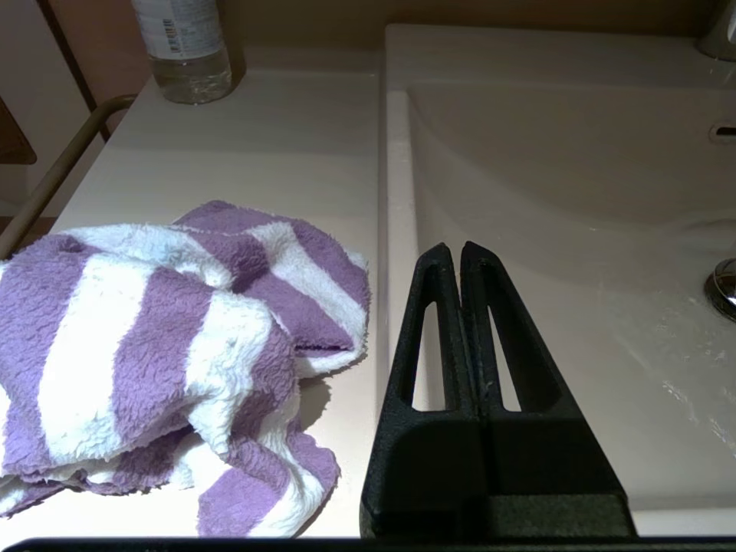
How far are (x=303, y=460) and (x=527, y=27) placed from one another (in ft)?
1.44

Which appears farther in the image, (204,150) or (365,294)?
(204,150)

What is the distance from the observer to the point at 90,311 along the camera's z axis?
0.651ft

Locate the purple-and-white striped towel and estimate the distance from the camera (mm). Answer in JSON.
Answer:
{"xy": [128, 353], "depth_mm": 186}

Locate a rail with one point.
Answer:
(51, 184)

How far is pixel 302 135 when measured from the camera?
0.42 m

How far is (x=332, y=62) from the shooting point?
0.50 meters

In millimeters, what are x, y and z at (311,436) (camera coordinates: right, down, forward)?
(-26, 75, 234)

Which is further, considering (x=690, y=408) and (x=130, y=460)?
(x=690, y=408)

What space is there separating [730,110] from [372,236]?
320 mm

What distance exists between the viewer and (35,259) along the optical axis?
214 millimetres

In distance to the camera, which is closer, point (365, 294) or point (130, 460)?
point (130, 460)

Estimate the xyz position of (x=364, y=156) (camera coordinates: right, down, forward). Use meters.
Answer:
(-0.002, -0.096, 0.406)

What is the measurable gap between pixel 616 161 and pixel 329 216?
10.11 inches

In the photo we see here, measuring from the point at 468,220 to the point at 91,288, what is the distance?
0.27m

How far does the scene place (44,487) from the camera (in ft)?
0.72

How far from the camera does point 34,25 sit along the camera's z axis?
49.0 cm

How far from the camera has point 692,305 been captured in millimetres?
359

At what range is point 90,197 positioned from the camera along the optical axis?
0.36 meters
